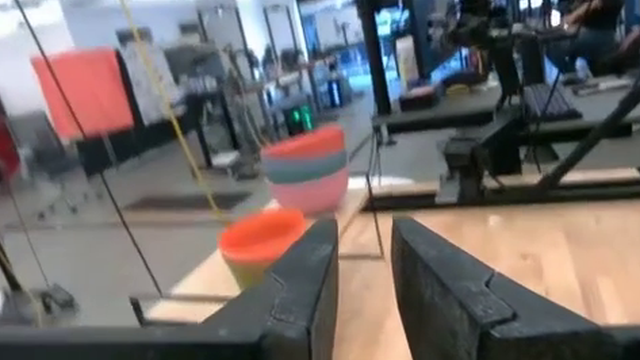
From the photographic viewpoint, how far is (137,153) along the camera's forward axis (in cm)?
580.1

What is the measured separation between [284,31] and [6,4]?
9.478 ft

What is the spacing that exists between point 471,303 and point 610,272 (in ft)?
2.491

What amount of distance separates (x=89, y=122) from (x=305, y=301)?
5.853 m

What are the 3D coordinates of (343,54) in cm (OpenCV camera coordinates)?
(28.8, -155.4, 538.0)

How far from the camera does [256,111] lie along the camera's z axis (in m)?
5.034

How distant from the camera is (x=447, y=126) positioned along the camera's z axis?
130.0 centimetres

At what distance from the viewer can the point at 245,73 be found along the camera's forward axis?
5.082m

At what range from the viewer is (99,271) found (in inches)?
122.87

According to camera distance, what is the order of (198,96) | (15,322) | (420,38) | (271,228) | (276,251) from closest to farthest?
1. (276,251)
2. (271,228)
3. (420,38)
4. (15,322)
5. (198,96)

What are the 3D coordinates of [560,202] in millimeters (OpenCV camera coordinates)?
(518, 48, 925)

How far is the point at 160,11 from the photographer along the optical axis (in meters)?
5.018

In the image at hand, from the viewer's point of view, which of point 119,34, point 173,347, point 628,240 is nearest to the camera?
point 173,347

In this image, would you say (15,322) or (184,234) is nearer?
(15,322)

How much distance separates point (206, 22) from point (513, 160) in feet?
15.589

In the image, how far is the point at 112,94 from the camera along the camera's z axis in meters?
5.358

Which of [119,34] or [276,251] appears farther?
[119,34]

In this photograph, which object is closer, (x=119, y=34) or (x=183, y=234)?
(x=183, y=234)

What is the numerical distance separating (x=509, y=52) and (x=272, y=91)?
4.274 metres

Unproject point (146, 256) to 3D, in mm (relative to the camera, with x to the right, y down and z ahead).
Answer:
(-1246, 549, 3202)

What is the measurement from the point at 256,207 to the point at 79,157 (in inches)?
97.11

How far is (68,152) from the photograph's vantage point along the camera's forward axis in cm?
480.8

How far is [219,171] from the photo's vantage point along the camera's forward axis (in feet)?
16.293
